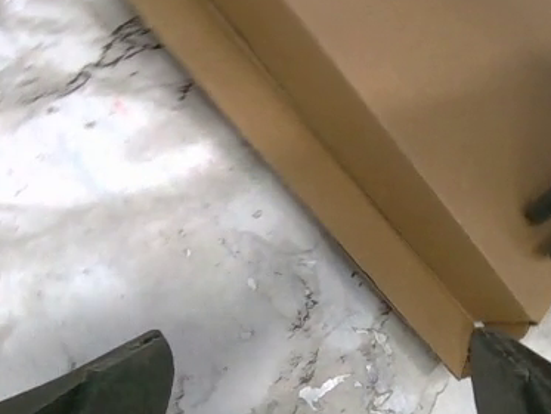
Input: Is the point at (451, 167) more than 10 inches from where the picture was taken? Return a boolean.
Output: false
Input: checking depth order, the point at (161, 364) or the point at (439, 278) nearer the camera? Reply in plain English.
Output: The point at (161, 364) sits closer.
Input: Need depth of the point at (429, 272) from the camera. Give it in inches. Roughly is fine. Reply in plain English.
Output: Somewhere near 8 inches.
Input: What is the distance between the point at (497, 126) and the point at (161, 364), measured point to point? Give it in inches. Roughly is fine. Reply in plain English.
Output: ~6 inches
